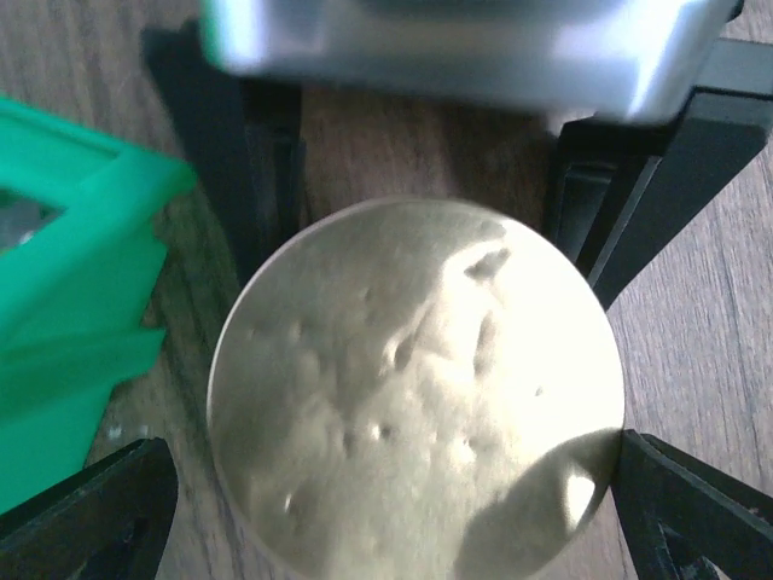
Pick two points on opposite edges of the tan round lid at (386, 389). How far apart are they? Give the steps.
Physical span ≈ 8.1 cm
Edge pixels: (209, 389), (622, 389)
Apparent span = 622 - 209 = 413 px
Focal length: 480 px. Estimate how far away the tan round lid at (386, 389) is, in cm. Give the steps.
Distance from the camera = focal length × physical span / apparent span = 480 × 8.1 / 413 = 9.4 cm
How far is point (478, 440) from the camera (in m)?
0.092
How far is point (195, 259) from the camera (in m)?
0.157
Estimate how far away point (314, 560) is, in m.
0.091
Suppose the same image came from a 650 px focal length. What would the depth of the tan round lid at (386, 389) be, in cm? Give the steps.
Distance from the camera = focal length × physical span / apparent span = 650 × 8.1 / 413 = 12.7 cm
